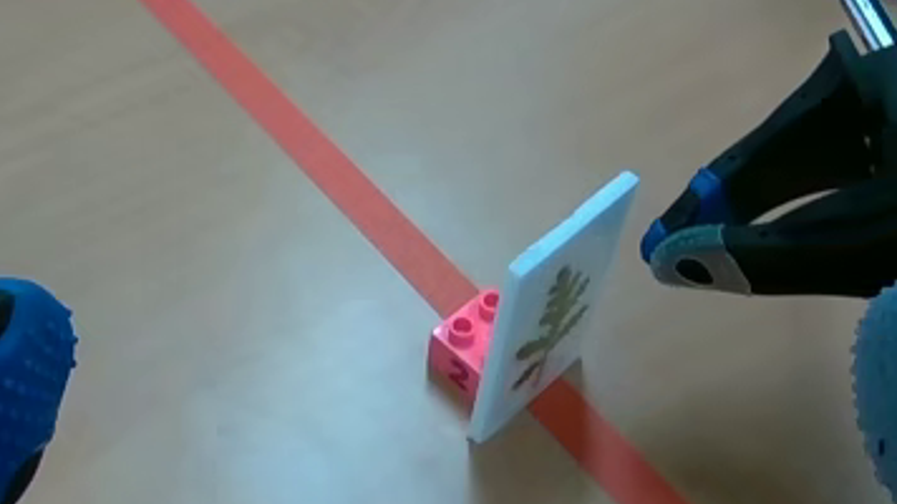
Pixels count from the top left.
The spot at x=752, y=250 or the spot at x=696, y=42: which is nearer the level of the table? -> the spot at x=696, y=42
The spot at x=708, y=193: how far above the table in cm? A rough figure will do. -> around 8 cm
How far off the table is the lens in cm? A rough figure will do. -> around 30 cm
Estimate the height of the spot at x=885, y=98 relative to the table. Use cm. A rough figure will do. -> around 12 cm
